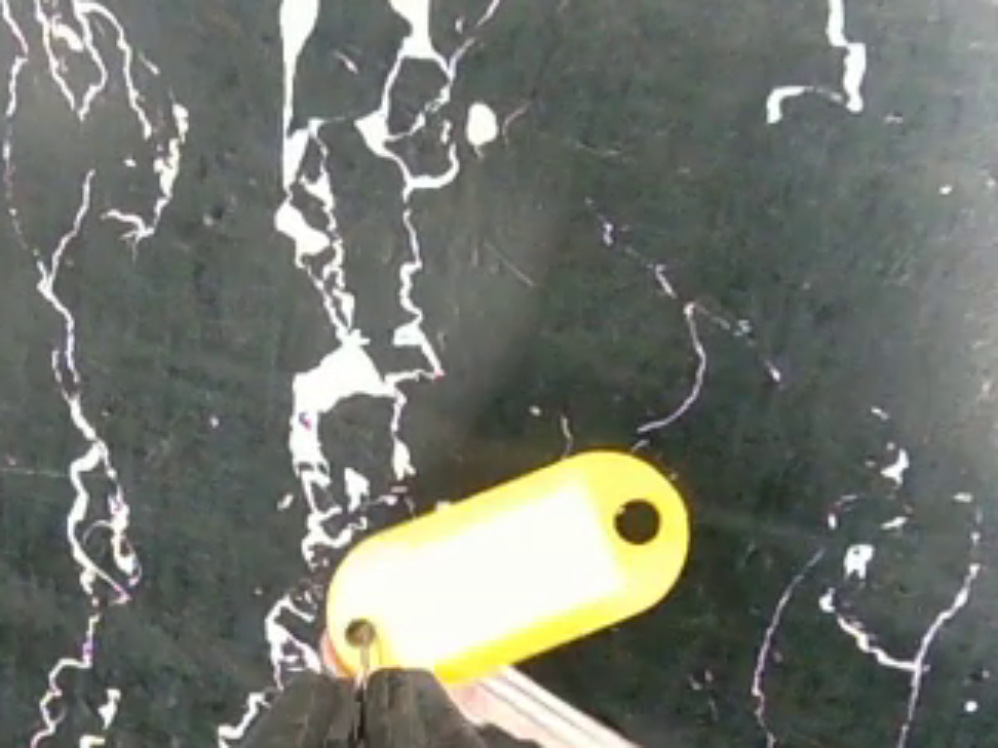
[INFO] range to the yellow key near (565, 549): 15.4 cm
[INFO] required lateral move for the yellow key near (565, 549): right
